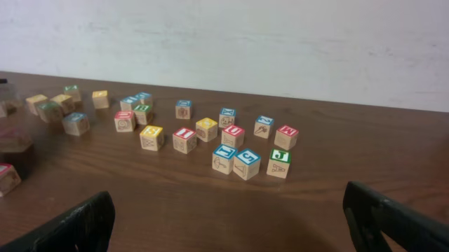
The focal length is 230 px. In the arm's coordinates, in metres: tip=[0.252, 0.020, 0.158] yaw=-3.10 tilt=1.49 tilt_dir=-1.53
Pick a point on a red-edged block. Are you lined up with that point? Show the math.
Red-edged block: at (233, 134)
Spot straight below the gripper: below the picture
Gap right in the picture ≈ 0.023 m
Gap up in the picture ≈ 0.269 m
Picture right, in the arm's axes = (cos(yaw), sin(yaw)) = (cos(-3.10), sin(-3.10)) = (-0.999, -0.042)
Picture up, in the arm's axes = (-sin(yaw), cos(yaw)) = (0.042, -0.999)
Move = gap right × picture right + gap up × picture up = 0.023 × (-0.999, -0.042) + 0.269 × (0.042, -0.999) = (-0.012, -0.270) m
Target = tip + move = (0.252, 0.020) + (-0.012, -0.270) = (0.240, -0.250) m
Distance to move = √((-0.012)² + (-0.270)²) = 0.270 m
Lined up (within 0.02 m)? 0.270 ≥ 0.02, so no
